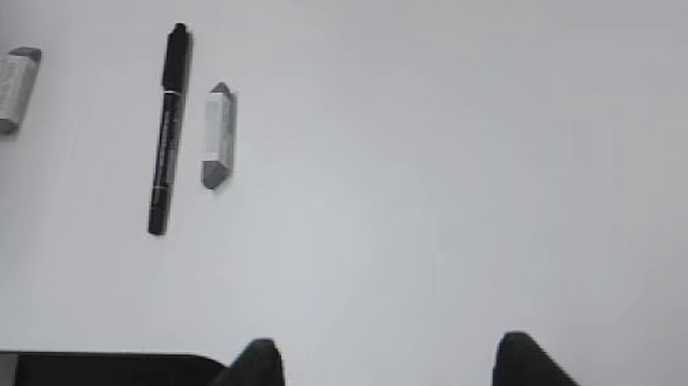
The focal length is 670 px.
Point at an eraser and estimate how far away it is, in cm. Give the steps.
Position in the image: (219, 108)
Edge pixels: (216, 187), (222, 83)
Apparent size = sqrt((222 - 216)**2 + (187 - 83)**2) = 104 px
Real size ~ 6.3 cm
Distance from the camera = focal length * real size / apparent size = 670 * 6.3 / 104 = 40.6 cm
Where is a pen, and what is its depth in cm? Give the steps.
Position in the image: (179, 40)
Edge pixels: (158, 234), (179, 24)
Apparent size = sqrt((179 - 158)**2 + (234 - 24)**2) = 211 px
Real size ~ 13.6 cm
Distance from the camera = focal length * real size / apparent size = 670 * 13.6 / 211 = 43.2 cm
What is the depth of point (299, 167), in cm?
39.6
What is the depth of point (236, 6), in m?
0.433
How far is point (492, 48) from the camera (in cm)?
40.2
